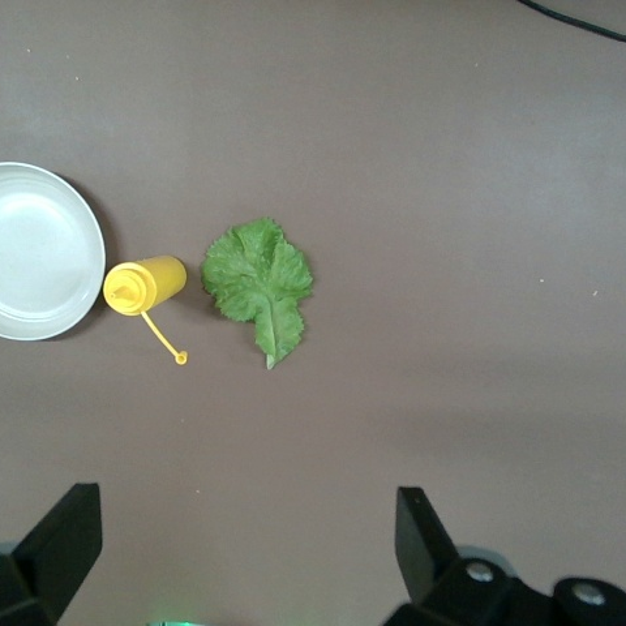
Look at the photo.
Need the left-right offset of the yellow squeeze bottle at pixel (x=142, y=288) wrt the fingertips. Reply in plain English.
Answer:
For the fingers to line up with the yellow squeeze bottle at pixel (x=142, y=288), the hand should shift 4.4 inches to the left.
Give the along-axis distance from the fingertip plane to the crinkled green lettuce leaf at pixel (x=260, y=279). Reply in plain English.
Answer:
Counting only the direction the gripper points, the crinkled green lettuce leaf at pixel (x=260, y=279) is ahead of the jaw tips by 16.3 inches.
Tell me the distance from the viewpoint to the yellow squeeze bottle at pixel (x=142, y=288). Reply in plain English.
Answer:
The range from the camera to the yellow squeeze bottle at pixel (x=142, y=288) is 17.2 inches.
Determine the vertical component, in the gripper camera image, of the yellow squeeze bottle at pixel (x=142, y=288)'s offset from the gripper's pointing line. Reply in plain English.
Answer:
On the wrist cam picture, the yellow squeeze bottle at pixel (x=142, y=288) is away from where the fingers aim, vertically, by 2.0 inches up.
For this frame, decide whether the end effector is aligned with the crinkled green lettuce leaf at pixel (x=260, y=279) to within 1 inch. Return a boolean.
Answer:
False
